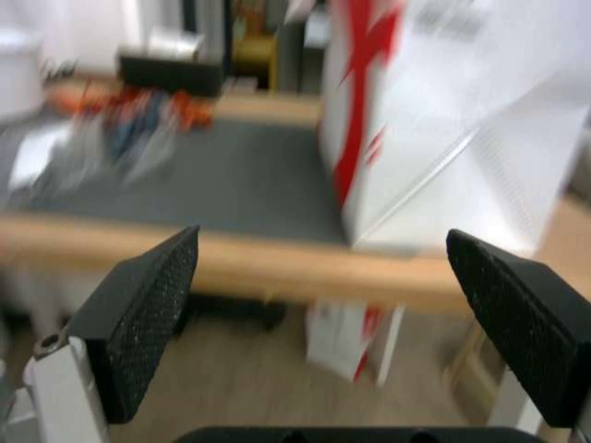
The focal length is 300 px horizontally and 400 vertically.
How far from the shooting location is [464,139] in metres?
0.267

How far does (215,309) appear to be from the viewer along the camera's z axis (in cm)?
126.4

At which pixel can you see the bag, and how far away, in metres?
[443, 122], 0.259 metres

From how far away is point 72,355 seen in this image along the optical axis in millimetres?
61

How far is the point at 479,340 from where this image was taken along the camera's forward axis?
1.076 m

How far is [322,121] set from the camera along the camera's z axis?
1.438 feet

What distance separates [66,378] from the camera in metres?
0.059

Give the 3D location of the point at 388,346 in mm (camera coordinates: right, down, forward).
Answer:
(326, 331, 1075)

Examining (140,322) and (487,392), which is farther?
(487,392)

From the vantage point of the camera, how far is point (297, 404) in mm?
1057

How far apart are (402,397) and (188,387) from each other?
77.8 centimetres

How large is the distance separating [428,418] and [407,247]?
38.46 inches

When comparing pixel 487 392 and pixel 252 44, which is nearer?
pixel 487 392

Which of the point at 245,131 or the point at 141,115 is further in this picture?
the point at 245,131

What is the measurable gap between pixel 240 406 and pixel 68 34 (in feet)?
3.288

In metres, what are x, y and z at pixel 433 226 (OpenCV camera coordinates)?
(0.135, 0.003, 0.296)

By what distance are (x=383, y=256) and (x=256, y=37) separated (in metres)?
2.389

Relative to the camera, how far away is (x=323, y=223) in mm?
336
